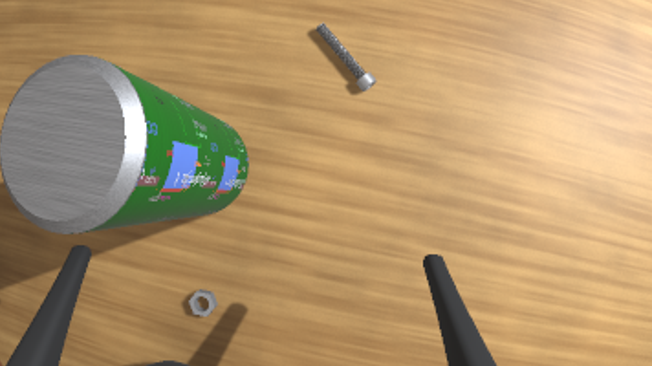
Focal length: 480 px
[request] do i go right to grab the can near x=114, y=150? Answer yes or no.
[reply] no
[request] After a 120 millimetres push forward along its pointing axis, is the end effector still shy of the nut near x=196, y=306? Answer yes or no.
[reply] no
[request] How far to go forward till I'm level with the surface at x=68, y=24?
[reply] 177 millimetres
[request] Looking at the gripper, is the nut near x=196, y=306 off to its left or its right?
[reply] left
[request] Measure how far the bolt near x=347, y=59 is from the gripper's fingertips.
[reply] 132 millimetres
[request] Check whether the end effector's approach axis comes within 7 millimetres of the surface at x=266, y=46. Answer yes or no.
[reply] no
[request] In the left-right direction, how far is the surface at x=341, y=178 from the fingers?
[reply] right: 41 millimetres
